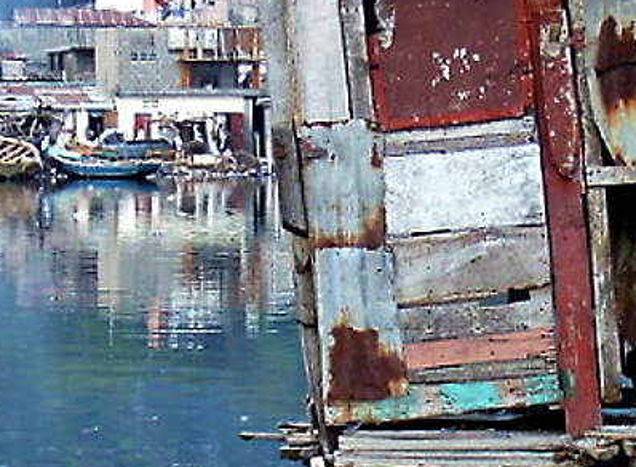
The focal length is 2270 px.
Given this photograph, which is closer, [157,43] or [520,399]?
[520,399]

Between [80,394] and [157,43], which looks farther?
[157,43]

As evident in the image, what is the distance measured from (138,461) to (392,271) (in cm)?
648

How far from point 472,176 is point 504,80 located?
498 mm

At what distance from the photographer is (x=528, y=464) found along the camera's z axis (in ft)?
35.9

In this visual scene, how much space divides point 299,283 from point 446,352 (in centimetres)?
87

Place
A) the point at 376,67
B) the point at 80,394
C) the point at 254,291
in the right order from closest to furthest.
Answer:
the point at 376,67 → the point at 80,394 → the point at 254,291

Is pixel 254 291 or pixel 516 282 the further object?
pixel 254 291

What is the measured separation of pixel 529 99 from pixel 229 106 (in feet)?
209

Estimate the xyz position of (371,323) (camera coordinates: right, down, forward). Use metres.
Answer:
(0.26, 0.45, 11.21)

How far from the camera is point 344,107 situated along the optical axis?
1110 centimetres

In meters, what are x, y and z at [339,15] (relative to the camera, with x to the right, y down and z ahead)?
(0.11, -1.06, 11.06)

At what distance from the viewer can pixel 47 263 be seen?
35.2m

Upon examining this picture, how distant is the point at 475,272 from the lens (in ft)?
36.9

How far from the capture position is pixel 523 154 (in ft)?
36.7

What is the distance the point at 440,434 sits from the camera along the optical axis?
11180 mm

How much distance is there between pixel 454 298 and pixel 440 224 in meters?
0.37

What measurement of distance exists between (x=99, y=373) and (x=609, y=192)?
10.4 metres

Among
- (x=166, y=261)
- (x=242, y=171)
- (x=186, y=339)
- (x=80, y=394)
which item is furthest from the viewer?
(x=242, y=171)

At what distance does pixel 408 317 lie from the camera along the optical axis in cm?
1123

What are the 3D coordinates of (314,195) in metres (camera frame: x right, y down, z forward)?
(-0.02, -0.18, 11.14)

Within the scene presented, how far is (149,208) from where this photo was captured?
168 ft

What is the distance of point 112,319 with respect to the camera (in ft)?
87.9
